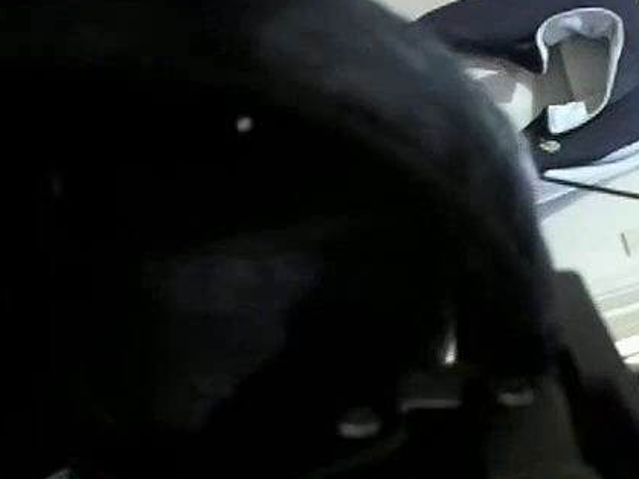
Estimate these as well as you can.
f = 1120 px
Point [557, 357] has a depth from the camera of 15 cm.
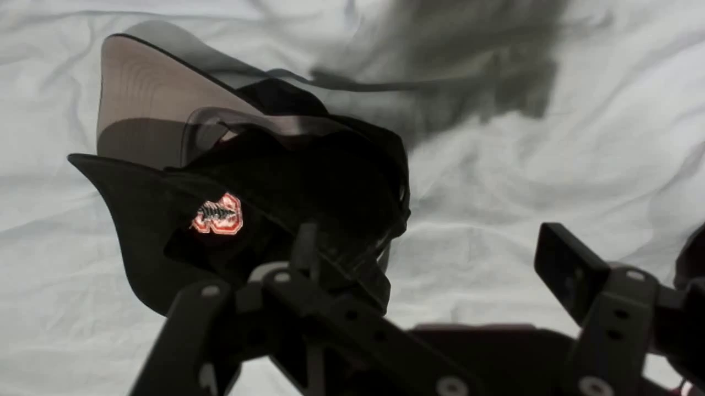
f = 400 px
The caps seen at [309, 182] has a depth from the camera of 23 cm.
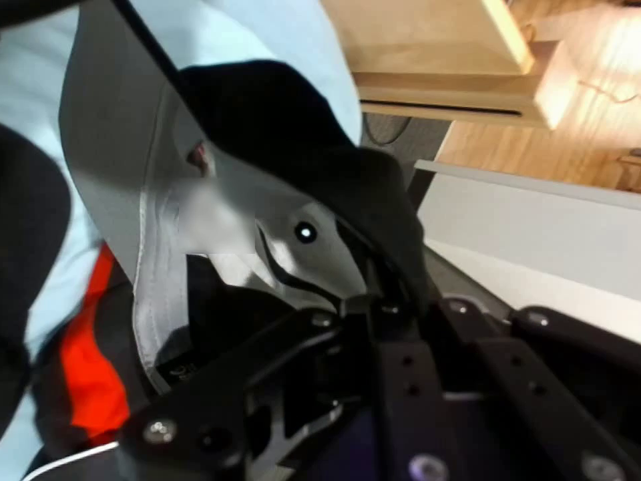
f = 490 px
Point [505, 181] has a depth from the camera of 196 cm.
